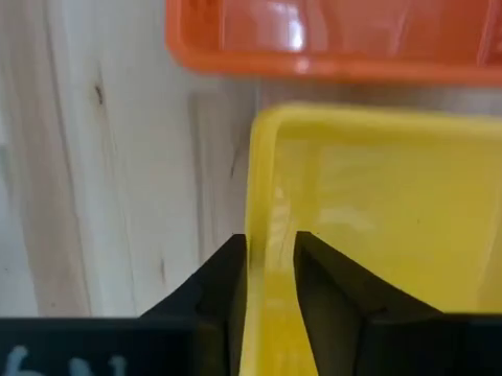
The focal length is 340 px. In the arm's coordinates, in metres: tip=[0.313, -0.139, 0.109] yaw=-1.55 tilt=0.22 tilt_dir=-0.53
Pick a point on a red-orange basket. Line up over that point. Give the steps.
Red-orange basket: pixel (469, 42)
Spot straight below the gripper: (233, 186)
Error right in the image ≈ 0.132 m
Error up in the image ≈ 0.087 m
Image right, in the arm's axes = (cos(yaw), sin(yaw)) = (cos(-1.55), sin(-1.55)) = (0.021, -1.000)
Image up, in the arm's axes = (-sin(yaw), cos(yaw)) = (1.000, 0.021)
Move = error right * image right + error up * image up = 0.132 * (0.021, -1.000) + 0.087 * (1.000, 0.021) = (0.090, -0.130) m
Target = tip + move = (0.313, -0.139) + (0.090, -0.130) = (0.403, -0.269) m
Length of the move = sqrt(0.090^2 + (-0.130)^2) = 0.158 m
Already lined up (within 0.02 m)? 0.158 >= 0.02, so no
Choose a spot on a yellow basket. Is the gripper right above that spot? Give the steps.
Yellow basket: pixel (429, 192)
Spot straight below the gripper: (233, 186)
Error right in the image ≈ 0.105 m
Error up in the image ≈ 0.004 m
Image right, in the arm's axes = (cos(yaw), sin(yaw)) = (cos(-1.55), sin(-1.55)) = (0.021, -1.000)
Image up, in the arm's axes = (-sin(yaw), cos(yaw)) = (1.000, 0.021)
Move = error right * image right + error up * image up = 0.105 * (0.021, -1.000) + 0.004 * (1.000, 0.021) = (0.006, -0.105) m
Target = tip + move = (0.313, -0.139) + (0.006, -0.105) = (0.319, -0.244) m
Length of the move = sqrt(0.006^2 + (-0.105)^2) = 0.105 m
Lined up (within 0.02 m)? 0.105 >= 0.02, so no
